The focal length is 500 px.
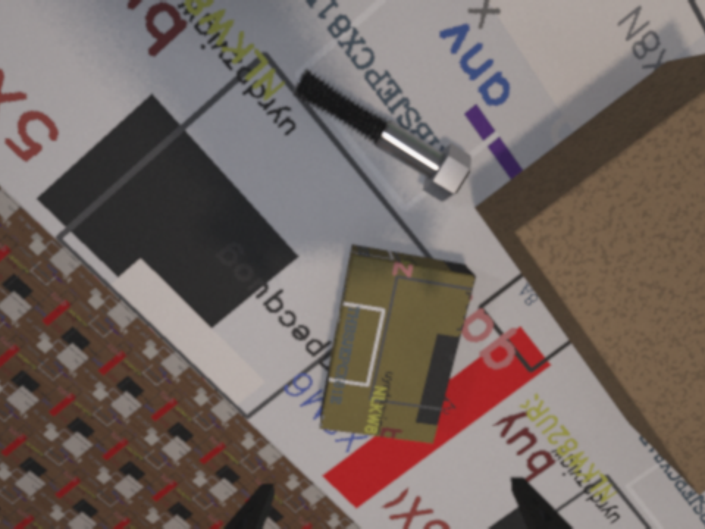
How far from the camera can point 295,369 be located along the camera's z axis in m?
0.306

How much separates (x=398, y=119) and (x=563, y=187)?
9.6cm

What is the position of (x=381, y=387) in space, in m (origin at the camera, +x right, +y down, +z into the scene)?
(0.016, 0.070, 0.282)

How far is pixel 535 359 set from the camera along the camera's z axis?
12.16 inches

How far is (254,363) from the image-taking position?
30.5 centimetres

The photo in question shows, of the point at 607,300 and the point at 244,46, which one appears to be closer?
the point at 607,300

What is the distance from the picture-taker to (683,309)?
22.6 cm

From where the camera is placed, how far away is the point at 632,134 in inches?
8.43

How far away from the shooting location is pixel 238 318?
0.297m

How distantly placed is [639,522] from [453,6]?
1.197ft

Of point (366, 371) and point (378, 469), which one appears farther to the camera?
point (378, 469)

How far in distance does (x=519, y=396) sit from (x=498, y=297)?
0.230 feet

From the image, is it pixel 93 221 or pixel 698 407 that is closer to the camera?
pixel 698 407

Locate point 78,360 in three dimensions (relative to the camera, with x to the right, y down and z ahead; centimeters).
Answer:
(-58.9, 20.8, 110.9)

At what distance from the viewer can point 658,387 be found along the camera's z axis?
0.237 metres

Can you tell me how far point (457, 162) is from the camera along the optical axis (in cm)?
25.1

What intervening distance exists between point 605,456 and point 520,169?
0.207 meters
